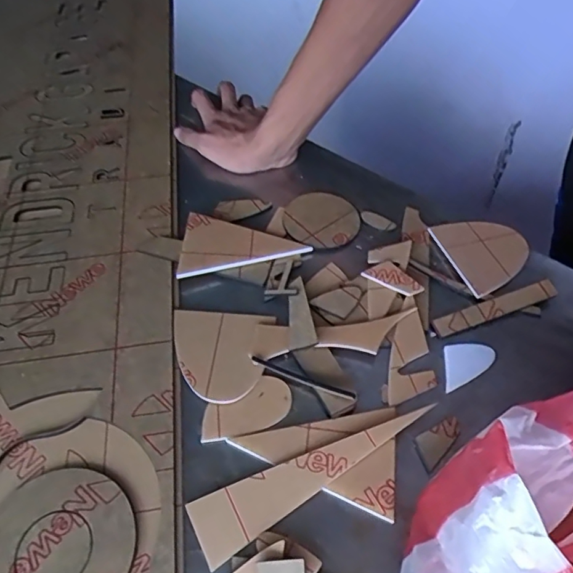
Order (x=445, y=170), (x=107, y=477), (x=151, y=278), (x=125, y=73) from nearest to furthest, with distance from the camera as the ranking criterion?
1. (x=107, y=477)
2. (x=151, y=278)
3. (x=125, y=73)
4. (x=445, y=170)

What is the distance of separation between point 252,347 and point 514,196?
43.56 inches

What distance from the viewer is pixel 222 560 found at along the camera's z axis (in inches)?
11.86

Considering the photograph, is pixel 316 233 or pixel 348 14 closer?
pixel 348 14

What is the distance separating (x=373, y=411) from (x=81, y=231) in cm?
30.8

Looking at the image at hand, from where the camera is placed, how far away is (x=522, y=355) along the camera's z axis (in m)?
0.385

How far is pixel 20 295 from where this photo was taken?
41.4 centimetres

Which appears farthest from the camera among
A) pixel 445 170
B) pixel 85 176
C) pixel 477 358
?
pixel 445 170

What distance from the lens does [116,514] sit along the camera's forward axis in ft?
1.019

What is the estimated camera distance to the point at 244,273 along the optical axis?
431 millimetres

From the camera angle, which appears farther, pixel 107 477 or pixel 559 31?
pixel 559 31

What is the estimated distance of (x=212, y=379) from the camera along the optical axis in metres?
0.366

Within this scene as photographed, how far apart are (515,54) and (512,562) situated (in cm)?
115.5

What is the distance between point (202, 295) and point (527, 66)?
3.460 feet

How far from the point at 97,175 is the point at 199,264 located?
17.1 cm

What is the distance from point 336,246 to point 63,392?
25.4 centimetres

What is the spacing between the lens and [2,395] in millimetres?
363

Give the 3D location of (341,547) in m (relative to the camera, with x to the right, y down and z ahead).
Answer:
(0.034, 0.161, 0.304)

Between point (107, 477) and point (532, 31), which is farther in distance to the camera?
point (532, 31)

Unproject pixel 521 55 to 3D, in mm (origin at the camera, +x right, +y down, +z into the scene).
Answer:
(525, -515, 1103)

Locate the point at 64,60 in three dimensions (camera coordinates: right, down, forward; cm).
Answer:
(-28.9, -29.4, 64.3)

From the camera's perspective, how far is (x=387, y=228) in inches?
18.28

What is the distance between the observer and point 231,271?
43.0cm
